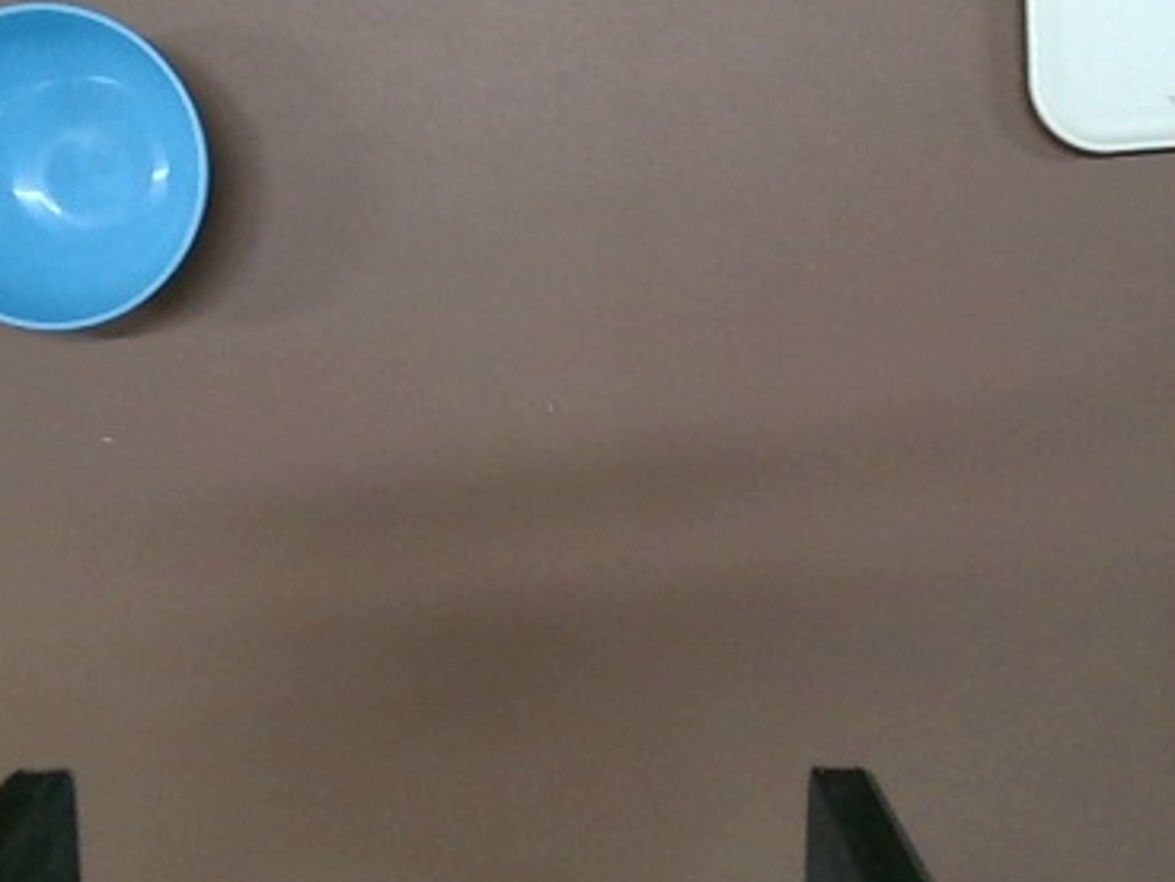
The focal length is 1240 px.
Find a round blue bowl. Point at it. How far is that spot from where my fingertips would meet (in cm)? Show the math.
Where the fingertips would meet: at (446, 795), depth ~ 16.4 cm
Round blue bowl: at (49, 154), depth ~ 54.6 cm
Forward = object depth - fingertip depth = 54.6 - 16.4 = 38.2 cm
Right of the fingertips ~ -20.0 cm
Down from the fingertips ~ -13.9 cm
Total distance = sqrt(forward**2 + right**2 + down**2) = sqrt(38.2**2 + (-20.0)**2 + (-13.9)**2) = 45.3 cm
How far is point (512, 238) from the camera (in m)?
0.56
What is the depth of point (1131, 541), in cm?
56.6
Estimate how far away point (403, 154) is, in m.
0.56
